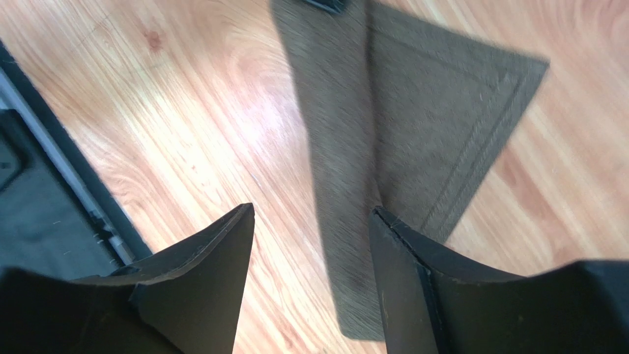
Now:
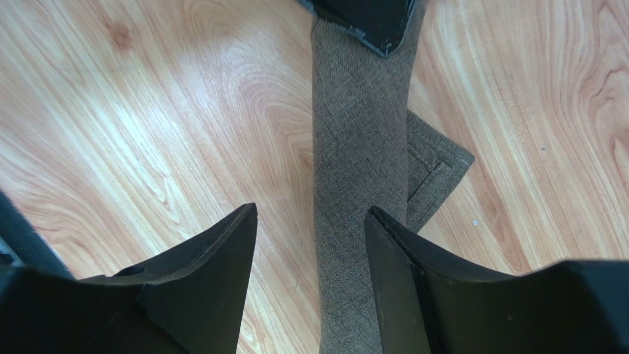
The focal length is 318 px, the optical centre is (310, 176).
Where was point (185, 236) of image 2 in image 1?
[209, 196]
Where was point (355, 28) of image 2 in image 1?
out of view
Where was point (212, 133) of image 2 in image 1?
[221, 105]
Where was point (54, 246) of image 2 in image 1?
[124, 207]
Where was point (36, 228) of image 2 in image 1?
[112, 194]
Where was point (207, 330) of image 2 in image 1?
on the gripper
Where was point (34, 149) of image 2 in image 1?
[108, 134]
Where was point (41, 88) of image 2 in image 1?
[110, 88]
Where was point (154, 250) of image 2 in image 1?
[189, 208]
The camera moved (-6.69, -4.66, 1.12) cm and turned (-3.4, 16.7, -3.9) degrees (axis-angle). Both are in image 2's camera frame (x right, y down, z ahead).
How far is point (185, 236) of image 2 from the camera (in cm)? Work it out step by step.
Same point in image 1: (209, 196)
Lens distortion: small
Corrected for the turn = (209, 196) rotated by (3.4, -16.7, 3.9) degrees = (93, 167)
Parallax in x = 93 - 185 = -92 px
Pixels from centre = 93 - 310 = -217 px
Depth = (focal length × move right - pixels from centre × move ahead) / parallax = (318 × (-6.69) - (-217) × 1.12) / (-92) = (-2127.42 - (-243.04)) / (-92) = -1884.38 / (-92) = 20.5 cm
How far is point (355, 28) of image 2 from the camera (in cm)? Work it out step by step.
Same point in image 1: out of view, so can't triangulate
Estimated depth ≈ 15.1 cm
